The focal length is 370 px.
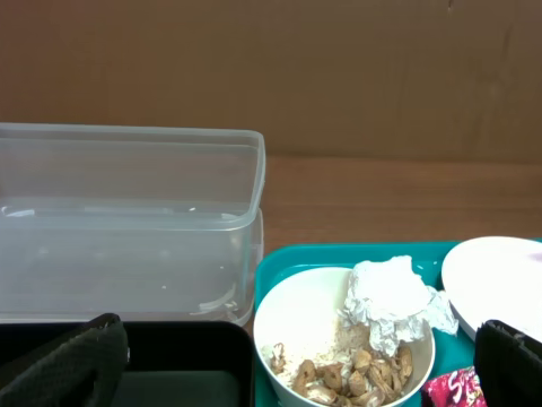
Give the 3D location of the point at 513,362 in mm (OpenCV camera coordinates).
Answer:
(53, 35, 75)

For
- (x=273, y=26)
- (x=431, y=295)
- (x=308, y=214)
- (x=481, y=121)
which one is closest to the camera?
(x=431, y=295)

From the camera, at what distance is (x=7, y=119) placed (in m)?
0.612

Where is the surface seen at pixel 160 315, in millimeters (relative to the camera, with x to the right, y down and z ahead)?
(-89, 92, 308)

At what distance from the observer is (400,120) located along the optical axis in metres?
0.585

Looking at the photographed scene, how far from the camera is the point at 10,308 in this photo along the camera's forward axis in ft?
1.061

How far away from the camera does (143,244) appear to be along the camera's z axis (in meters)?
0.265

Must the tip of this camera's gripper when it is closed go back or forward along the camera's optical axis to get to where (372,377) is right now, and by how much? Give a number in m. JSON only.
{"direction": "forward", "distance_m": 0.130}

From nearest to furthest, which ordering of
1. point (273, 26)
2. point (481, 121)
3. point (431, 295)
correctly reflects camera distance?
point (431, 295) → point (273, 26) → point (481, 121)

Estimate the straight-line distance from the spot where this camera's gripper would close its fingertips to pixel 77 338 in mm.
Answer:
51

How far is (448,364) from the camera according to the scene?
10.47 inches

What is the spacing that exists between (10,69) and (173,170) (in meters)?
0.343

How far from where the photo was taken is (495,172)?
0.578 metres

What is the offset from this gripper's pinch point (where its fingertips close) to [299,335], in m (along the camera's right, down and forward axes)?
(0.014, 0.065, 0.179)

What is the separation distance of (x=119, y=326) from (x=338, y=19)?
0.528m

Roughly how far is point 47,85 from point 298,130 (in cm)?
38.5

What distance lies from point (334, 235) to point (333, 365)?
0.196 m

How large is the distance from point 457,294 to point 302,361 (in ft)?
0.536

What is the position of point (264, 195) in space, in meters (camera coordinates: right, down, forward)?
(-0.007, -0.011, 0.500)

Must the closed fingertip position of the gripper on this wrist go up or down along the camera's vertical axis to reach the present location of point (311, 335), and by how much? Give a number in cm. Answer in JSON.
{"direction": "down", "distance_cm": 6.4}

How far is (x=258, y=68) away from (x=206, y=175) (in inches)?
8.50

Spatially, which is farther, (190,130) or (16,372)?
(190,130)

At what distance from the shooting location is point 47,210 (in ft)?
1.470

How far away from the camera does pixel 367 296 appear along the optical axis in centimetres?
25.2

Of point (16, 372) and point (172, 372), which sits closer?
point (16, 372)

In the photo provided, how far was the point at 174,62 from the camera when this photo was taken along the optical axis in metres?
0.556

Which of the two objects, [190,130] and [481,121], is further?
[481,121]
